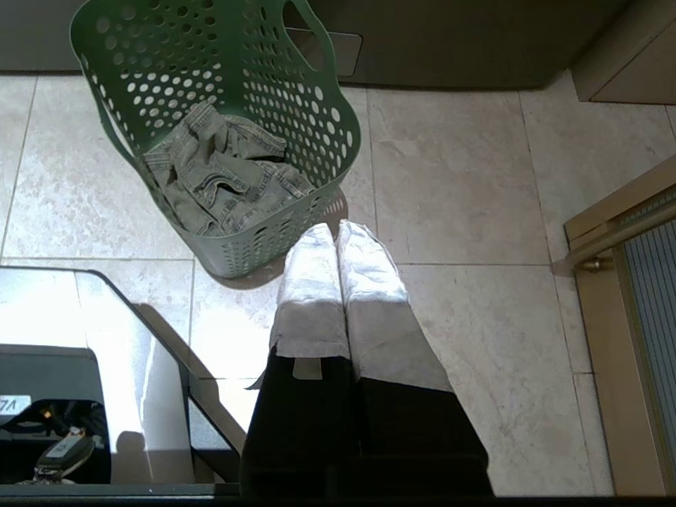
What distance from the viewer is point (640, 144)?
99.8 centimetres

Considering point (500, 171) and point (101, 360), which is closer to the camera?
point (101, 360)

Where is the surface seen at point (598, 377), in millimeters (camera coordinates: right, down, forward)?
(446, 215, 818)

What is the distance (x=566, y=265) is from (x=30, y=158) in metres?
0.98

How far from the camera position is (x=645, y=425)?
71.8 centimetres

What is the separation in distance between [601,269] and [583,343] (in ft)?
0.46

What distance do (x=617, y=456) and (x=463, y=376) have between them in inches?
10.63

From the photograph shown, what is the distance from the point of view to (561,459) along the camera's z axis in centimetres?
78.5

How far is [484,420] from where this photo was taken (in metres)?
0.78

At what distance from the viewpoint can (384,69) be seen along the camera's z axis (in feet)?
2.90

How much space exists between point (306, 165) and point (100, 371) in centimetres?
44.3

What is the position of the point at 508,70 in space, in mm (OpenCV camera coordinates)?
(330, -360, 915)

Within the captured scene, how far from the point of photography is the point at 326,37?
53.0 cm

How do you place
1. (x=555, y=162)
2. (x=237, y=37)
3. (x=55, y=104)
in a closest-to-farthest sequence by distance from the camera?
(x=237, y=37) → (x=55, y=104) → (x=555, y=162)

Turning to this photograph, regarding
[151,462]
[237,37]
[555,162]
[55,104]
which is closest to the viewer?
[151,462]

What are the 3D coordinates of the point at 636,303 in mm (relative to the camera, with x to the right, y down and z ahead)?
(465, 79, 747)

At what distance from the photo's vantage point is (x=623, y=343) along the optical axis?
2.515ft

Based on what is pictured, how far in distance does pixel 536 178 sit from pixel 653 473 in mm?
533

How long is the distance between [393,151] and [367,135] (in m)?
0.06

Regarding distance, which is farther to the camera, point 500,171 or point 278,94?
point 500,171

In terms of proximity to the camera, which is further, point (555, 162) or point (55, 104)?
point (555, 162)

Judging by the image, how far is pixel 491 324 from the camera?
0.83 m

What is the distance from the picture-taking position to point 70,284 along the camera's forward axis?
0.50 meters
